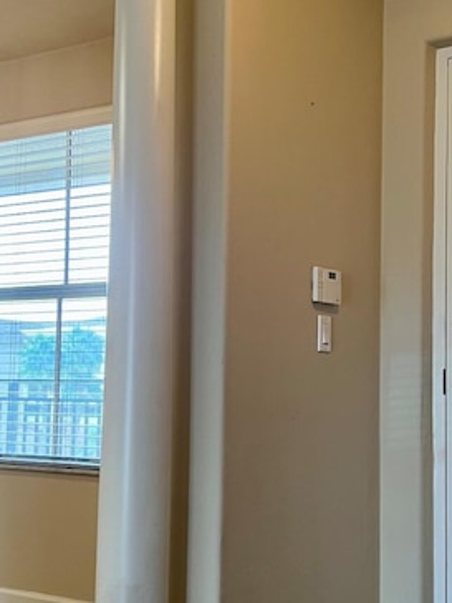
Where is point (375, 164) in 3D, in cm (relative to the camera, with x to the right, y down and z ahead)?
(50, -46, 335)

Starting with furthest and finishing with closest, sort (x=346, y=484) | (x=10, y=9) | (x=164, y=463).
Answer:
(x=10, y=9) → (x=346, y=484) → (x=164, y=463)

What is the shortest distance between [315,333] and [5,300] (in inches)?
77.3

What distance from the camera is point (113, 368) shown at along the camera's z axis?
2606 millimetres

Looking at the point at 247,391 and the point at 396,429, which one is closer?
the point at 247,391

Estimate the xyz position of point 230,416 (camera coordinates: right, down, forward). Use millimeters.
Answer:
(14, 307, 2674)

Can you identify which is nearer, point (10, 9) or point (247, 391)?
point (247, 391)

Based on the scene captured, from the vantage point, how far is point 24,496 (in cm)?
430

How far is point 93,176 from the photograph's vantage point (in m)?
4.27

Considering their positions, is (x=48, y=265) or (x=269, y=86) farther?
(x=48, y=265)

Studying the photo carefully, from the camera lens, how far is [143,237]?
102 inches

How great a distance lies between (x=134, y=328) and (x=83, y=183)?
1845mm

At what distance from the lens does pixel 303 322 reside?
2.97 m

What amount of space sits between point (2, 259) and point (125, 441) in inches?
86.8

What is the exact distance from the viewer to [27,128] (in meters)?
4.46

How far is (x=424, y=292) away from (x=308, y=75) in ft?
2.66

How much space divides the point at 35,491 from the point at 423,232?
203 cm

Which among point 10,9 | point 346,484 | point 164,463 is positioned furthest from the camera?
point 10,9

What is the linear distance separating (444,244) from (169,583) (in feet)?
4.70

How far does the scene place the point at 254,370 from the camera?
9.07 feet

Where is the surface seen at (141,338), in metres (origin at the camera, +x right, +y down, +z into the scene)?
(-0.22, 0.10, 2.58)

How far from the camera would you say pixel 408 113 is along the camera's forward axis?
336 cm

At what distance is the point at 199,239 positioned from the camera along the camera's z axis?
8.94ft
